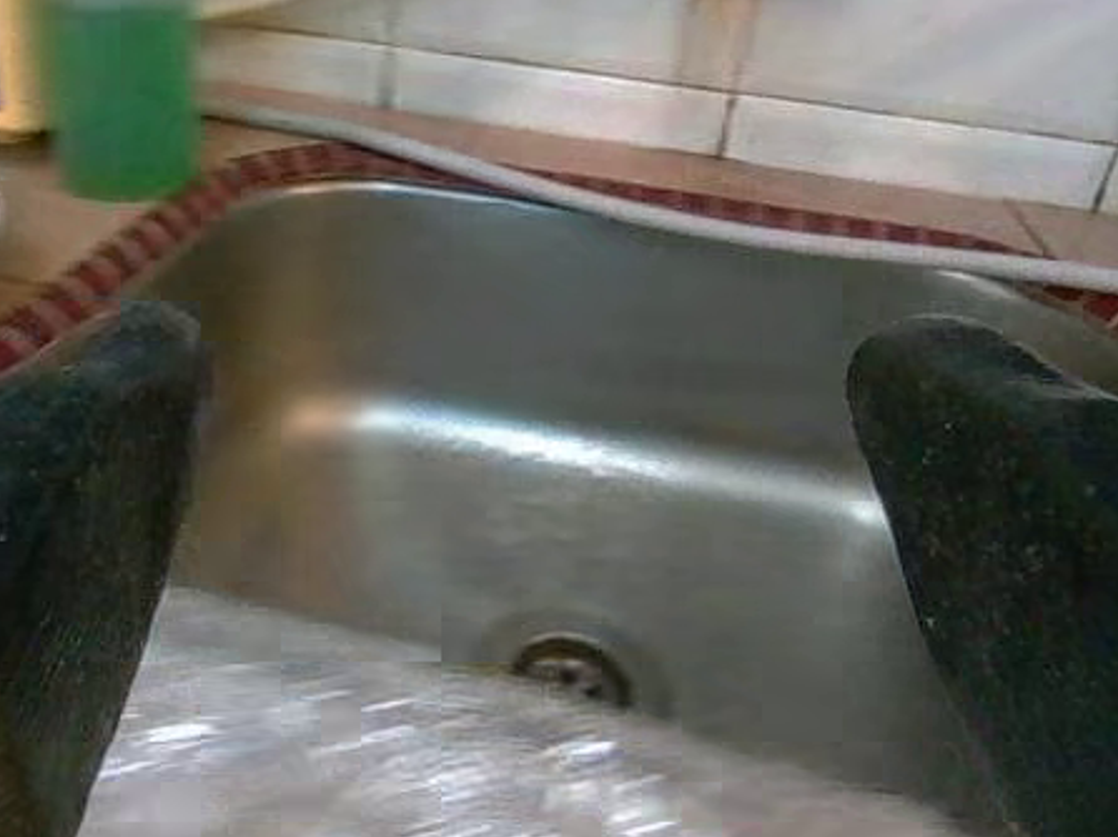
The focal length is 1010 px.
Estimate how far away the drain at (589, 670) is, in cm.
42.9
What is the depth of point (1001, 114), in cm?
51.2
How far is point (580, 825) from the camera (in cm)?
15.6
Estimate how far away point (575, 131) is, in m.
0.56
